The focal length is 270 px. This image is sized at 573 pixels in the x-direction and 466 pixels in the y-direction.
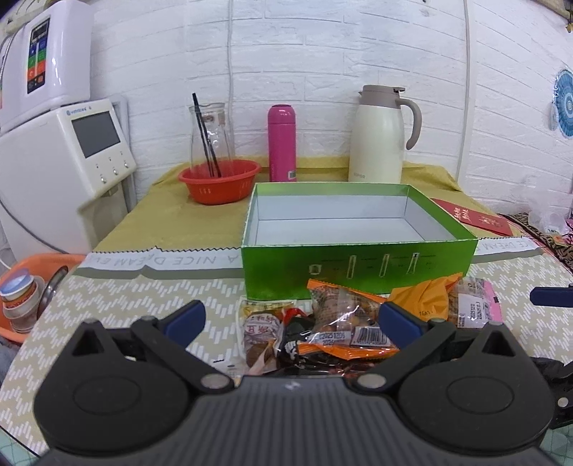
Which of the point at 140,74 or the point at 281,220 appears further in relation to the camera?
the point at 140,74

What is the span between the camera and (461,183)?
0.72 metres

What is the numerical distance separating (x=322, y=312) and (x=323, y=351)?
2.8cm

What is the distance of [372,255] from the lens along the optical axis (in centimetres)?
26.5

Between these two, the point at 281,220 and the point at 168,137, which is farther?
the point at 168,137

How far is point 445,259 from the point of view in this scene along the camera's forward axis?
0.28m

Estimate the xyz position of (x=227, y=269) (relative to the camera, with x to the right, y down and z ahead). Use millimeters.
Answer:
(-88, 41, 337)

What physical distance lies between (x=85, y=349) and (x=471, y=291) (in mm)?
264

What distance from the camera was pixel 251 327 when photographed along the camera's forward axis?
21.8 centimetres

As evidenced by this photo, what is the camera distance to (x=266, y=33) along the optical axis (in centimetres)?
50.4

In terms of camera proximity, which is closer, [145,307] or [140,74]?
[145,307]

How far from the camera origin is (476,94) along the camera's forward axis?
58.3 cm

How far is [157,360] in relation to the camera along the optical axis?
67mm

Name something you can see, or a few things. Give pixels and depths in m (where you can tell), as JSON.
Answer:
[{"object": "pink bottle", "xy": [281, 143], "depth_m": 0.561}, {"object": "red bowl", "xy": [219, 181], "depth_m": 0.483}, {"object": "orange basin", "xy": [52, 261]}, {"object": "white appliance", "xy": [60, 157]}, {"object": "box", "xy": [358, 261], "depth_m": 0.267}, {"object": "cream thermos", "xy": [381, 134], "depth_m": 0.535}]

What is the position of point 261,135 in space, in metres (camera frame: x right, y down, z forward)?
(-0.086, -0.256, 0.631)

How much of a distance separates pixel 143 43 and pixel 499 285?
35.86 inches

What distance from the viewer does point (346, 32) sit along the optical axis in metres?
0.51

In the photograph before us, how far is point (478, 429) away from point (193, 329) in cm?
12.0
